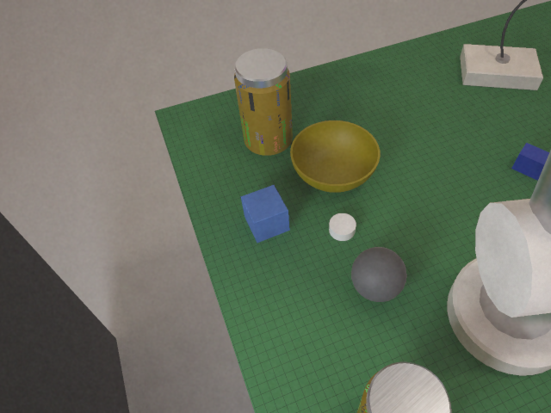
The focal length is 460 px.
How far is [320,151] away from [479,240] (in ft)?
1.025

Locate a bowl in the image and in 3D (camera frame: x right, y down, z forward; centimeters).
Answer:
(335, 156), at (9.3, -7.8, 72.1)

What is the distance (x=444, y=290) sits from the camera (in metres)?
0.579

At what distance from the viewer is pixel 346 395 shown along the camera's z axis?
51.3 cm

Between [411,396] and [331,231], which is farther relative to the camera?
[331,231]

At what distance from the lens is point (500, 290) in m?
0.437

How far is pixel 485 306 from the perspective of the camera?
514mm

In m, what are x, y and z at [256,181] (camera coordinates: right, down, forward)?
(-0.029, -0.038, 0.706)

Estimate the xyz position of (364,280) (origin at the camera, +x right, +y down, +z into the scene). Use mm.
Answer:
(104, 87, 537)

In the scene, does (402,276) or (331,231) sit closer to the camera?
(402,276)

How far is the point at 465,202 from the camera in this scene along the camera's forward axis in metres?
0.658

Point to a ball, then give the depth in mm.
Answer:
[379,274], 529 mm

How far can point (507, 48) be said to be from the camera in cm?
81.7

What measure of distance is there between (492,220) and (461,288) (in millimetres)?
134

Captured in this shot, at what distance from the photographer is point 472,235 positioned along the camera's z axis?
0.625 m

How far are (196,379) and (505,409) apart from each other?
38.16 inches

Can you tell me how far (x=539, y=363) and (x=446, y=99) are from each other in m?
0.467

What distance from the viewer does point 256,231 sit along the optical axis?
2.022 ft

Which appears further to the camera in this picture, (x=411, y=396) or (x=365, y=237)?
(x=365, y=237)

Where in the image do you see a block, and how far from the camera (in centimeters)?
(530, 161), 66.0 centimeters

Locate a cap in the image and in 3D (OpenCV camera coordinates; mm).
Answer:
(342,226), at (91, 28, 628)
